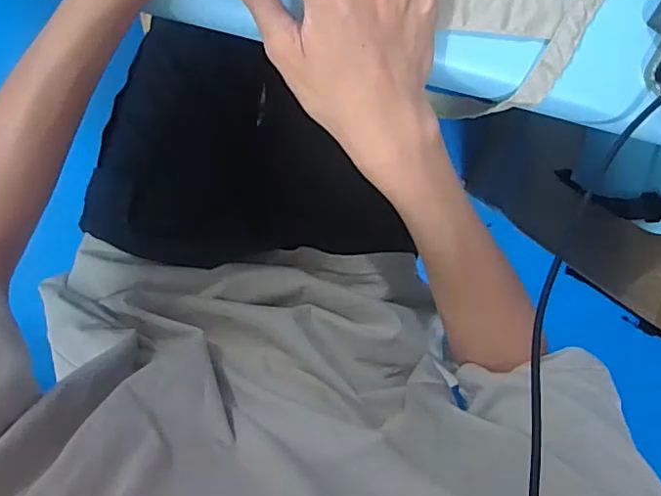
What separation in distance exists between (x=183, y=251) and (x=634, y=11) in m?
0.416

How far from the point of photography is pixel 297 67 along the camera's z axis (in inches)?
12.95

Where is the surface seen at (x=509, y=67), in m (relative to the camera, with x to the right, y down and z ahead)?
(0.118, -0.113, 0.366)

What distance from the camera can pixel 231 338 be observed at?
0.499m

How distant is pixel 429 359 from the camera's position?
0.564 meters

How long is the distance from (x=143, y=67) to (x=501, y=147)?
63.9 cm

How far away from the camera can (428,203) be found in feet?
1.187

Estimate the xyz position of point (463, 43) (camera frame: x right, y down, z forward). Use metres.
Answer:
(0.086, -0.126, 0.357)

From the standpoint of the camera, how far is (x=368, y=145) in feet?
1.129

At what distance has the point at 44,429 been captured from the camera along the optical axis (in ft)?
0.980

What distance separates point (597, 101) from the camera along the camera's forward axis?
38.3cm

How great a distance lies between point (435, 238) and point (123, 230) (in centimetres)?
28.1

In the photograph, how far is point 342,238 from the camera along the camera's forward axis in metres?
0.566

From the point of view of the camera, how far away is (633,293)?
2.044 ft

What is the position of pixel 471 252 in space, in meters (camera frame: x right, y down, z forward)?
(0.094, 0.005, 0.393)
